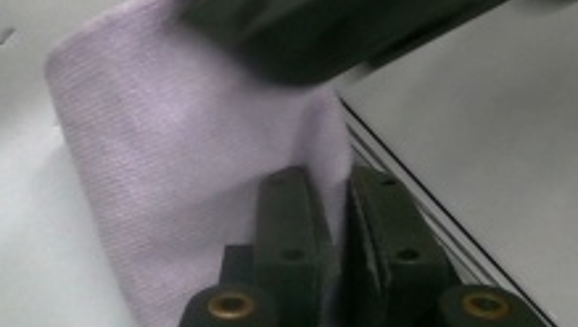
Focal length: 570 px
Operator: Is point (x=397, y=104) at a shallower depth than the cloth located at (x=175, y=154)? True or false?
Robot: false
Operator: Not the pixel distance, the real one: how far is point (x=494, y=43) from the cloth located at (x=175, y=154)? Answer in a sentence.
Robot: The distance from point (x=494, y=43) to the cloth located at (x=175, y=154) is 4.8 inches.
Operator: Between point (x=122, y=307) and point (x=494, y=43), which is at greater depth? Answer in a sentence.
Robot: Of point (x=122, y=307) and point (x=494, y=43), the one with the larger depth is point (x=494, y=43).
